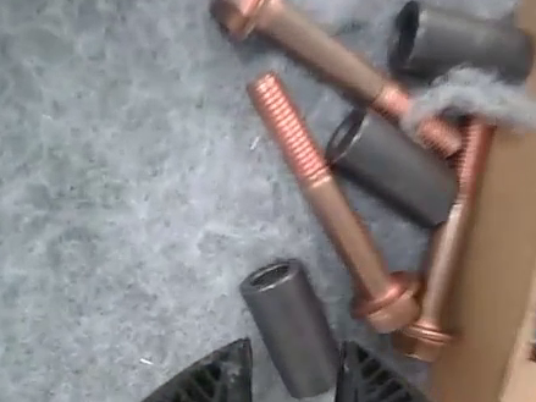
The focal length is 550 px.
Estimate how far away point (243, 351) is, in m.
0.124
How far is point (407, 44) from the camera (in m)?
0.146
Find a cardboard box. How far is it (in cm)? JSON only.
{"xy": [529, 208], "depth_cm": 13.9}
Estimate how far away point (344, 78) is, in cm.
14.5
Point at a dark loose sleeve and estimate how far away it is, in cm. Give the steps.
Position in the image: (288, 329)
Edges: (266, 266), (324, 392)
Span in the image = √((324 - 266)² + (392 - 266)²) = 139 px
Real span ≈ 3.9 cm
Depth = focal length · real span / span in the image = 550 · 3.9 / 139 = 15.4 cm
